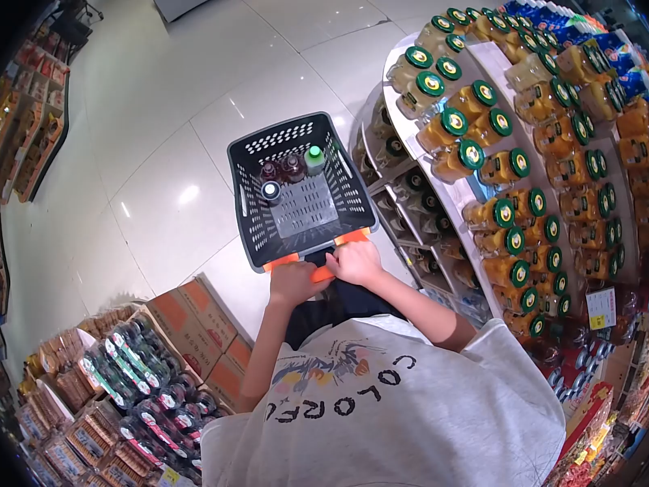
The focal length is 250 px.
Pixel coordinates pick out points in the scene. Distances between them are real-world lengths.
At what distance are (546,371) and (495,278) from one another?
388mm

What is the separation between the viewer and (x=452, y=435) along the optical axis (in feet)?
0.43

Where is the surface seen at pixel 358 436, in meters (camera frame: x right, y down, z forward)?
(0.025, 0.159, 0.159)

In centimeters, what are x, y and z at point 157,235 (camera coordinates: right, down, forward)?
(-104.0, -5.7, 129.6)

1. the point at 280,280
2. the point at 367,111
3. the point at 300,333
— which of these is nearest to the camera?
the point at 280,280

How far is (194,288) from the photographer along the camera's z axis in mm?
1170

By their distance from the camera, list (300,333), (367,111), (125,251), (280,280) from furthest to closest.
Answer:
(125,251) → (367,111) → (300,333) → (280,280)

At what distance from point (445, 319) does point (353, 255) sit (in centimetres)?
19.5

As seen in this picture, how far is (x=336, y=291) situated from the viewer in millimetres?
540

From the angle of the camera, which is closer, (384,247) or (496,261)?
(496,261)

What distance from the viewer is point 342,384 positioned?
0.23 m

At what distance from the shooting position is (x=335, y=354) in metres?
0.32

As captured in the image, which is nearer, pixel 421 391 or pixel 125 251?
pixel 421 391

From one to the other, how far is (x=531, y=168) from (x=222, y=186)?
145.9cm

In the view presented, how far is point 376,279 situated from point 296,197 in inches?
35.38

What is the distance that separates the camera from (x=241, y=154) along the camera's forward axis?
0.84 meters

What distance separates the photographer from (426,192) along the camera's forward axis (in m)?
0.77

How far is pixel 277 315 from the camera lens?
41.4 cm

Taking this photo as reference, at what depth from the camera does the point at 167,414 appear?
60.6cm

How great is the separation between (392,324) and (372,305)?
10.0cm

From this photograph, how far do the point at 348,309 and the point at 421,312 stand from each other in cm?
15.1

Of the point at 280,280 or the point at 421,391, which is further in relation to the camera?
the point at 280,280

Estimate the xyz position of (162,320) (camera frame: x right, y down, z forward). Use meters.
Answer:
(-0.641, 0.293, 0.792)
